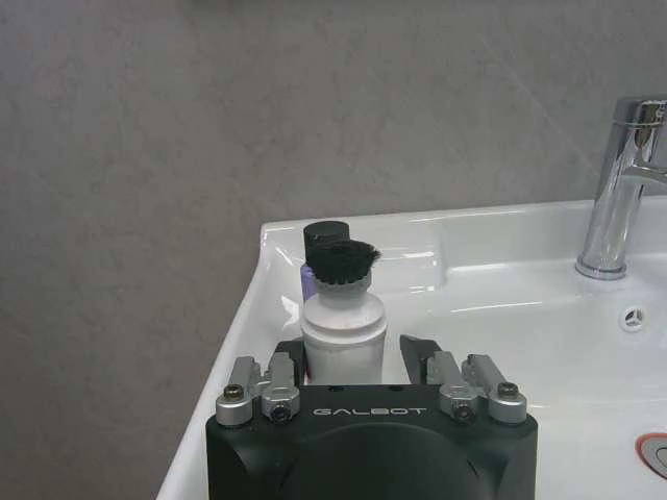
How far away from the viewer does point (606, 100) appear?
0.458 m

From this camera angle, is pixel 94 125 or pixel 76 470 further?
pixel 76 470

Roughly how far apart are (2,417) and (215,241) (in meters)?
0.427

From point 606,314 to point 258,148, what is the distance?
16.24 inches

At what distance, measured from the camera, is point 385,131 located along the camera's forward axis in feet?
1.527

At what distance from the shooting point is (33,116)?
0.448 metres

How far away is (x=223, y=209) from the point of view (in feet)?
1.615

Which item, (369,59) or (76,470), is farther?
(76,470)

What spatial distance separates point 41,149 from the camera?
1.511 feet

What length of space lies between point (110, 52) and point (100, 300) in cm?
30.2

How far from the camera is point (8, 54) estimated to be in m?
0.425

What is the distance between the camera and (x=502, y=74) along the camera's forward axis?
0.446 meters

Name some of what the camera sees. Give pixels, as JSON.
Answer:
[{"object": "small white bottle", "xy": [343, 331]}, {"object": "purple bottle", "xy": [326, 231]}]

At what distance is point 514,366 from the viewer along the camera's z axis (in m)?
0.411

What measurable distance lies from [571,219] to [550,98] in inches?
5.51

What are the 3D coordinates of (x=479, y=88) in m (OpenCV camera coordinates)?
(0.161, -0.185, 0.451)

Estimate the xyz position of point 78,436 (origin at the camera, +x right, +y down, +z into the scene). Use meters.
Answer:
(-0.389, 0.278, 0.615)

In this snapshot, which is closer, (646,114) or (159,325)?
(646,114)
